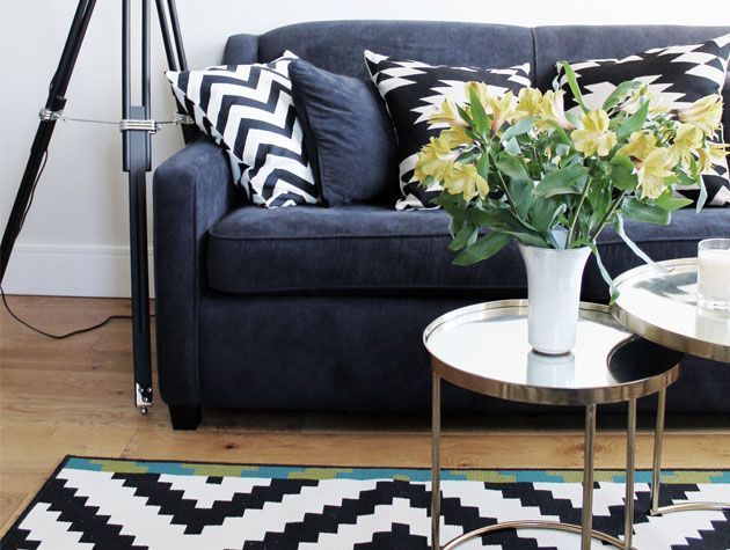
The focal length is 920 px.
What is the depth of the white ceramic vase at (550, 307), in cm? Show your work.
Edges: (555, 249), (552, 356)
Physical size ≈ 15.1 cm
Size in the image = √((555 - 552)² + (356 - 249)²) = 107 px
Depth = focal length · physical size / size in the image = 920 · 15.1 / 107 = 129.8 cm
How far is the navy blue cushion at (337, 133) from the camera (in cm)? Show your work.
Edges: (304, 60), (339, 206)
Physical size ≈ 37.2 cm
Size in the image = √((339 - 304)² + (206 - 60)²) = 150 px
Depth = focal length · physical size / size in the image = 920 · 37.2 / 150 = 228.2 cm
